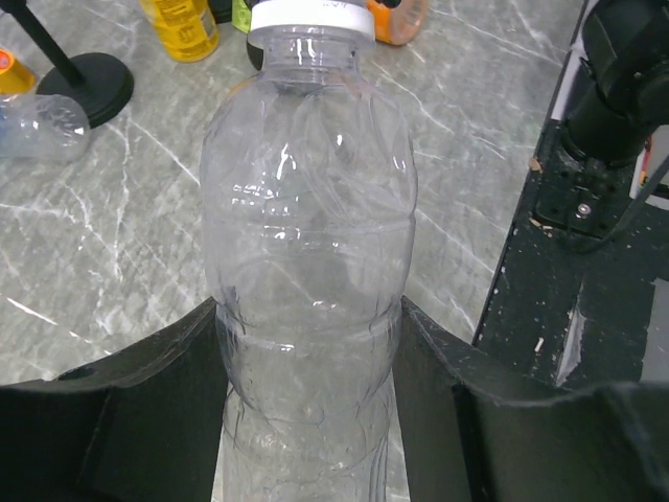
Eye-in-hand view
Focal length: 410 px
The real-world distance between point x=499, y=166 and point x=328, y=131 is approximately 334mm.
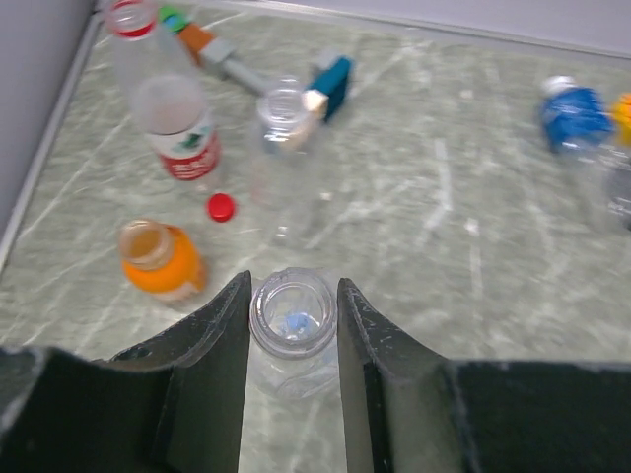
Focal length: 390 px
The real-world distance between point x=25, y=217 and point x=325, y=299 is approximately 427mm.
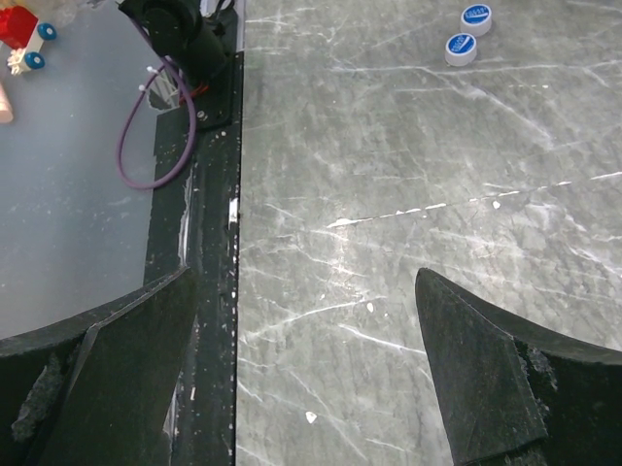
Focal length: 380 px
The real-world distance between point x=105, y=109 and point x=269, y=226 is approximately 356mm.
